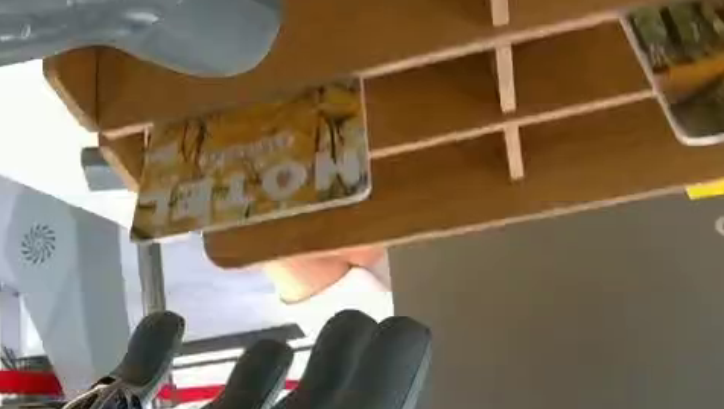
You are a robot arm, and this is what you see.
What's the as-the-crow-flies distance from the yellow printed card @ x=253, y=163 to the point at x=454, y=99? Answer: About 0.063 m apart.
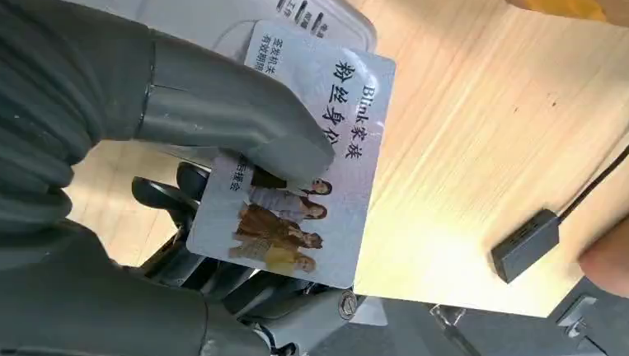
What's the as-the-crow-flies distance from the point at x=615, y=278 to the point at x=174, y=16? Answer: About 0.552 m apart.
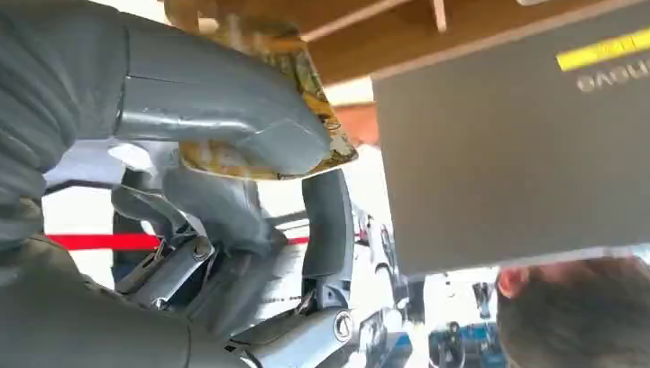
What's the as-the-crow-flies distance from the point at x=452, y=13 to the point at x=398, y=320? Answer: About 2.176 m apart.
